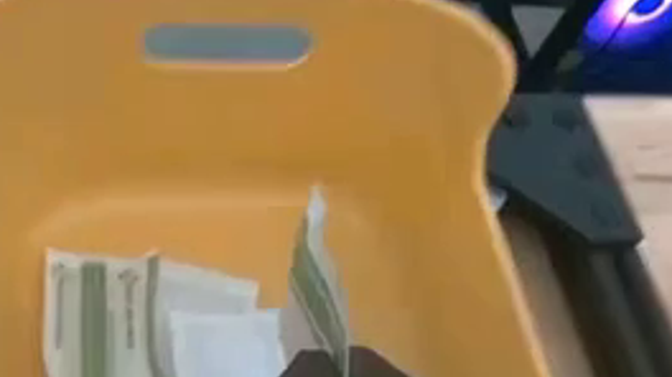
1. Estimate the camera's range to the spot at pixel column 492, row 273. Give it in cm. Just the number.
22.5
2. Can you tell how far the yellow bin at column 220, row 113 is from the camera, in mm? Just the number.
238
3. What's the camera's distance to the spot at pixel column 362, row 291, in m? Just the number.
0.255
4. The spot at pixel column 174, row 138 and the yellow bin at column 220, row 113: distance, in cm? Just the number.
1.7
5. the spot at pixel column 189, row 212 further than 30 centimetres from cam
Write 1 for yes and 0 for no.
0
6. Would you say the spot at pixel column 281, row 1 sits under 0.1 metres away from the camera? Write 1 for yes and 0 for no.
0
